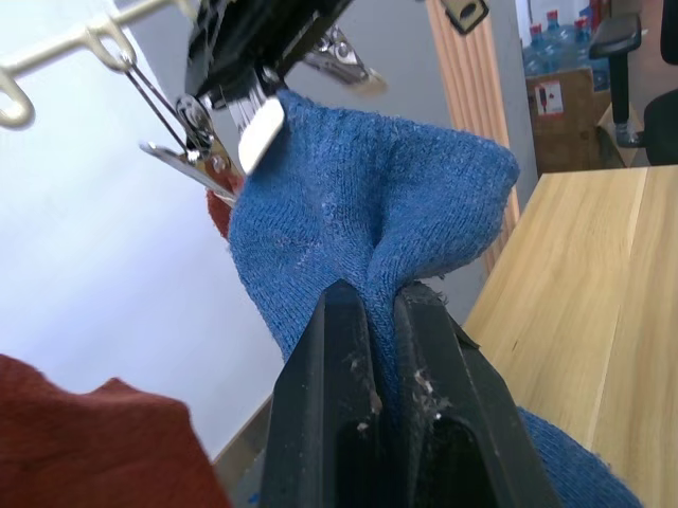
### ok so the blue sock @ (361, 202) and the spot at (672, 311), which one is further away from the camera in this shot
the spot at (672, 311)

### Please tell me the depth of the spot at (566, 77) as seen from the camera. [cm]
109.5 cm

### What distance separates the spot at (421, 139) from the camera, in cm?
10.8 cm

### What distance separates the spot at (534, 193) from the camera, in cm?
46.1 cm

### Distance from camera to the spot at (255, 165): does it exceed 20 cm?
no

